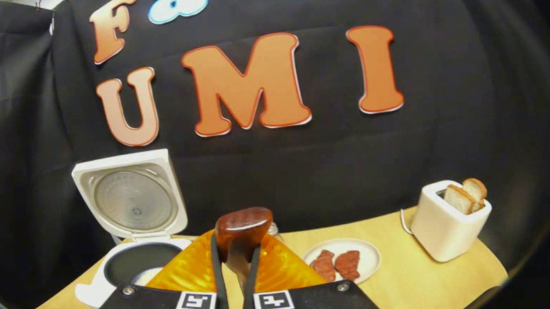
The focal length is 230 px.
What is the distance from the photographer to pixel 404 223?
58.1 centimetres

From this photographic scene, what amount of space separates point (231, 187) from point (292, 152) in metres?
0.238

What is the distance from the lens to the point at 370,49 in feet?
1.908

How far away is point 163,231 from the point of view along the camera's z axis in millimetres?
459

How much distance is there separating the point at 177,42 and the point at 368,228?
0.890 metres

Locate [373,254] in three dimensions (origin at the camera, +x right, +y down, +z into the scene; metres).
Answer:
(0.257, 0.288, 0.481)

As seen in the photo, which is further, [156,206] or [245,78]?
[245,78]

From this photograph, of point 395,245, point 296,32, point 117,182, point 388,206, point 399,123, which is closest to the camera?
point 117,182

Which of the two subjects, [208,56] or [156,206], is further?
[208,56]

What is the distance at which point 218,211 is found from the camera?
764 mm

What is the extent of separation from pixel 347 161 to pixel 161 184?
0.536 meters

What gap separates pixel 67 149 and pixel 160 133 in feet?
1.795

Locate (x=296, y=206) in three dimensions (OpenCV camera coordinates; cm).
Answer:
(7.5, 19.6, 74.2)

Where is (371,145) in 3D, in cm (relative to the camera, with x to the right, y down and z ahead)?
(30.9, -2.5, 67.4)

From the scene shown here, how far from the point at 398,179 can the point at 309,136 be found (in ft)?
1.208

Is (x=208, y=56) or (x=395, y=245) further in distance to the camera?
(x=208, y=56)

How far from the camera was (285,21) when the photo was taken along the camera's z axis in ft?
1.848

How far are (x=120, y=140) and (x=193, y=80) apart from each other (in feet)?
1.357

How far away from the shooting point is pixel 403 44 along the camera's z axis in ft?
1.865

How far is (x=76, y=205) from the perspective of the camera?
705mm

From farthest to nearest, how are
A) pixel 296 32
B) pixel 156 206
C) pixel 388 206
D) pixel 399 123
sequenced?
pixel 388 206, pixel 399 123, pixel 296 32, pixel 156 206

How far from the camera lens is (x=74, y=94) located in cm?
66.7

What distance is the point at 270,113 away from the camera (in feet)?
2.115
